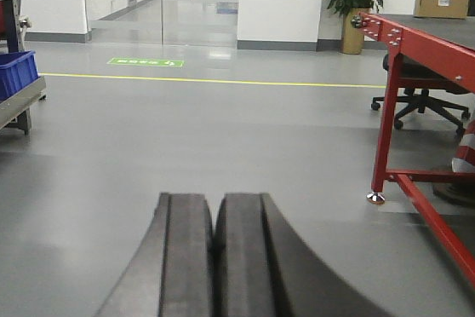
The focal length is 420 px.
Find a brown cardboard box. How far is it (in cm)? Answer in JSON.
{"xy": [437, 0], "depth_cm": 195.4}
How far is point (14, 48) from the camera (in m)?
2.300
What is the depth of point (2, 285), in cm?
134.8
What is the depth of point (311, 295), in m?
0.076
